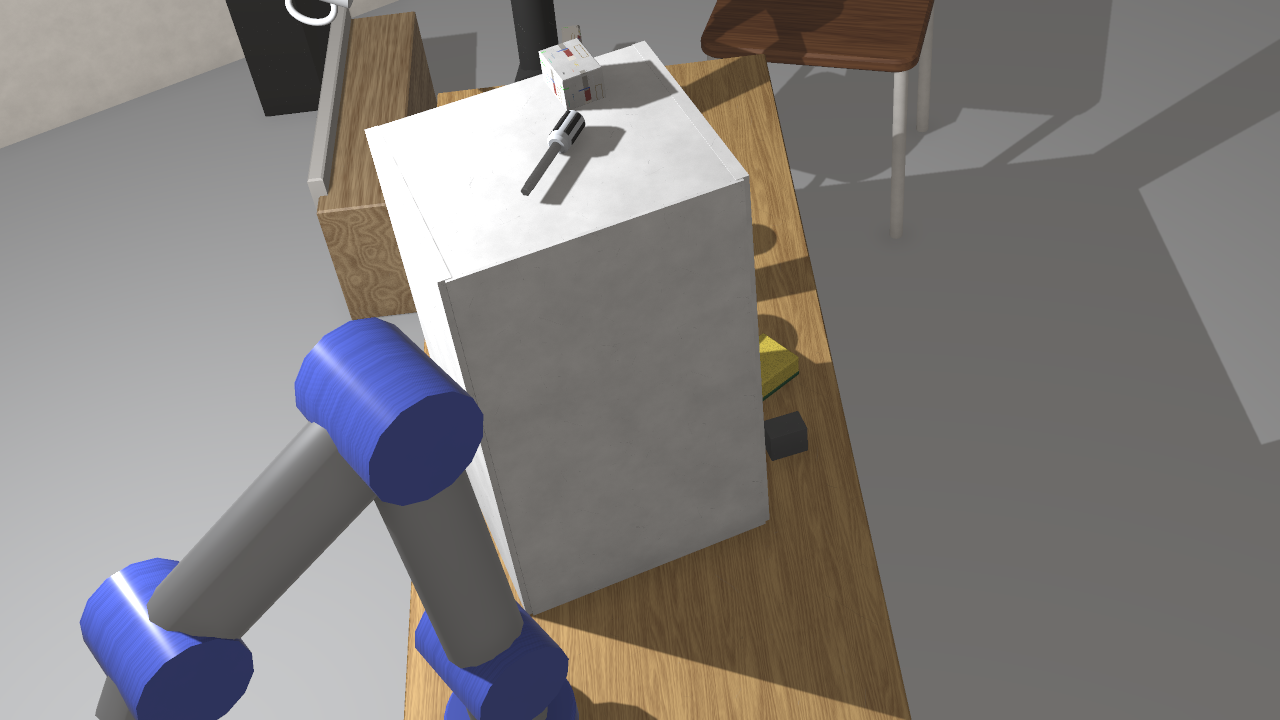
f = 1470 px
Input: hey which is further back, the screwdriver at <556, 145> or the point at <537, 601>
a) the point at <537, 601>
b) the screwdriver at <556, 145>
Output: a
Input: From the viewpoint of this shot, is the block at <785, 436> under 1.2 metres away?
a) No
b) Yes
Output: a
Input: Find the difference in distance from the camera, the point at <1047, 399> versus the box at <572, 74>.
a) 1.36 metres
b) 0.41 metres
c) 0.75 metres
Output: a
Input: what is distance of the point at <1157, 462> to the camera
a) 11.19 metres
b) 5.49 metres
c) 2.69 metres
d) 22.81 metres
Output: c
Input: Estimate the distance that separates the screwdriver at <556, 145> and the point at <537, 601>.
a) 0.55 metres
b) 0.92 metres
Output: a
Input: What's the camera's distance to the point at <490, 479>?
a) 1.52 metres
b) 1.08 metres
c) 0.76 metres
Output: a
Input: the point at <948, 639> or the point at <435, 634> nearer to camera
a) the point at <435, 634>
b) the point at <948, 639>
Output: a
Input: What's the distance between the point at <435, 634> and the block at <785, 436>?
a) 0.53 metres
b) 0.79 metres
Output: a
